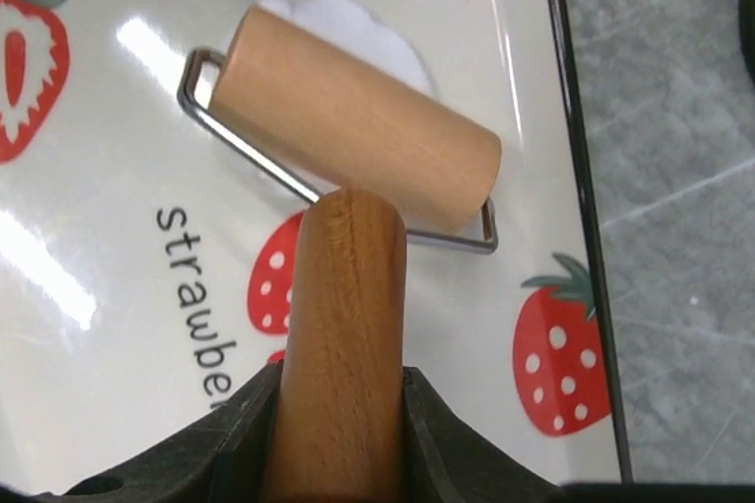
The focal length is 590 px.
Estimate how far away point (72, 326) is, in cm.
22.7
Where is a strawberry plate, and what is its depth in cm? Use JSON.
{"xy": [74, 238], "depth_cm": 22.2}
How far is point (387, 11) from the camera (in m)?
0.223
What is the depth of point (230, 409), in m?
0.108
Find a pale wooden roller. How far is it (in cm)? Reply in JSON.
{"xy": [329, 116], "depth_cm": 18.8}
